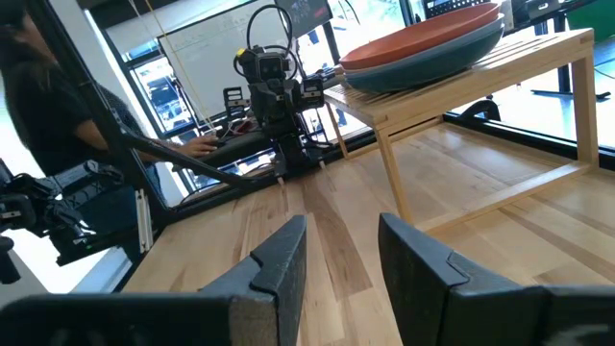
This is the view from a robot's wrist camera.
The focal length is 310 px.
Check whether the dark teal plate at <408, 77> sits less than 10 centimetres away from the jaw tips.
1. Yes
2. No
2

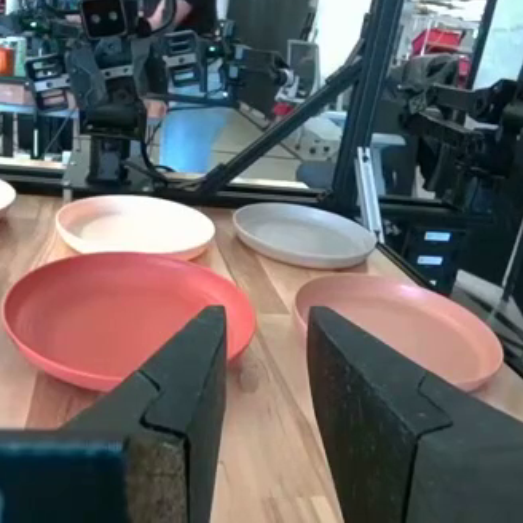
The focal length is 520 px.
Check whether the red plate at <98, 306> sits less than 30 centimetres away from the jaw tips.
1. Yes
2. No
2

